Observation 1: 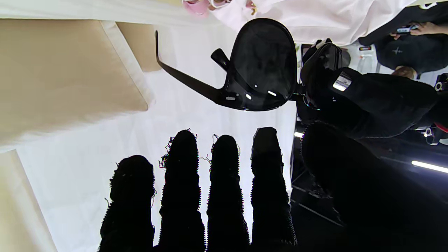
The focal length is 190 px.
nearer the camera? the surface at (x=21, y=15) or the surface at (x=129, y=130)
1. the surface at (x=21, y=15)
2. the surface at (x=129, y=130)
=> 1
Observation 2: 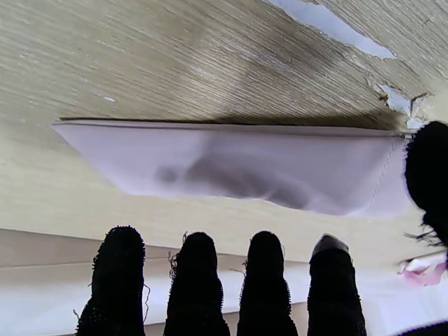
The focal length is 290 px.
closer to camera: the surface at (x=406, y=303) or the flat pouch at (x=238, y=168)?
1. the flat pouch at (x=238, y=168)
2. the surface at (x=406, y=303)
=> 1
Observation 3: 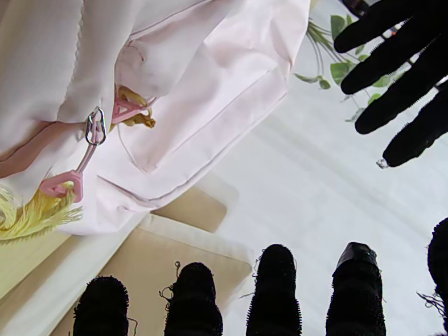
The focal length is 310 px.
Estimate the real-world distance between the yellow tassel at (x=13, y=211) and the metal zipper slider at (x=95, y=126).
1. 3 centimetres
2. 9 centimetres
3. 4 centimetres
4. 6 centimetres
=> 4
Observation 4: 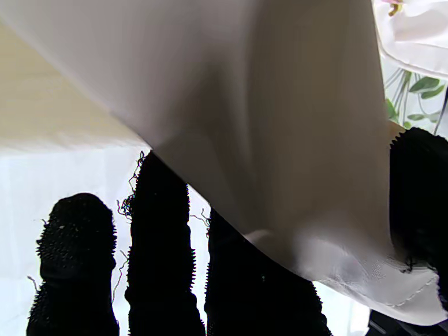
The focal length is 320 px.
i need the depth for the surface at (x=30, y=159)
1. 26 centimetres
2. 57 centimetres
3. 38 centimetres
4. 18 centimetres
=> 3
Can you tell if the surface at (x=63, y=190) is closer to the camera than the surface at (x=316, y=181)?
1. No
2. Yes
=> 1
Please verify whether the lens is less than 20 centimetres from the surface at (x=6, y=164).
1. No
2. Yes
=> 1
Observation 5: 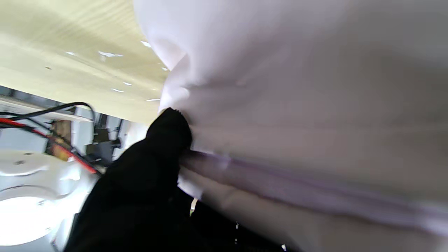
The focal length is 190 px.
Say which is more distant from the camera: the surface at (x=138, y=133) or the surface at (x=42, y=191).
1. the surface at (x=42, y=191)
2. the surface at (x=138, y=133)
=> 2
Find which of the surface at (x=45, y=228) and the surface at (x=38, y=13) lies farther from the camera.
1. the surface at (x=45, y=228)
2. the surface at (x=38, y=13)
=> 1
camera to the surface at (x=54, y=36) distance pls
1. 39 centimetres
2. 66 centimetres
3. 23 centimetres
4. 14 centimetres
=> 3
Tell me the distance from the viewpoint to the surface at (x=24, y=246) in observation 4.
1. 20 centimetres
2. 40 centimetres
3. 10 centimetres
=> 2
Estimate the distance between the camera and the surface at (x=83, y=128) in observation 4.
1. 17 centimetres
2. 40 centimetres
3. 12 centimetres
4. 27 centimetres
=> 2
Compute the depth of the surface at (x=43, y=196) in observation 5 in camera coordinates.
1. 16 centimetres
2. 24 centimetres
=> 2
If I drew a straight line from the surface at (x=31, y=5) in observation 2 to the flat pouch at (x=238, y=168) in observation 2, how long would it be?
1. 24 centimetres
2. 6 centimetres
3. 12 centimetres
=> 3
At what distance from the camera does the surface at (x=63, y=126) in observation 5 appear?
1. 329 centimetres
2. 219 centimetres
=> 2
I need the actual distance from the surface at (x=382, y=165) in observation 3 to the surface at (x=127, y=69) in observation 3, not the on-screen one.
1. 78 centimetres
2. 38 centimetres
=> 1
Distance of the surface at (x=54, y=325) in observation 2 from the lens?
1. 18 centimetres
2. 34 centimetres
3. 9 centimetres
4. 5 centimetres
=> 2
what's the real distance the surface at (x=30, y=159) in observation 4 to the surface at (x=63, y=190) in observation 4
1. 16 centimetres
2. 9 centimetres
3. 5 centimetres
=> 3
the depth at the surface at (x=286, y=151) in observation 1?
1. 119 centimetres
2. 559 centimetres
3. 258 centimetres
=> 1
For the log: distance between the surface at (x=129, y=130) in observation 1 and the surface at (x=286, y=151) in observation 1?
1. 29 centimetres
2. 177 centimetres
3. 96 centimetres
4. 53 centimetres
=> 3
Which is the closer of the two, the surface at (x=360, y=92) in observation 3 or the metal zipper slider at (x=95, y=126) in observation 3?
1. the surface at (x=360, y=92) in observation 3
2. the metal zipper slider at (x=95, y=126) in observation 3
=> 2
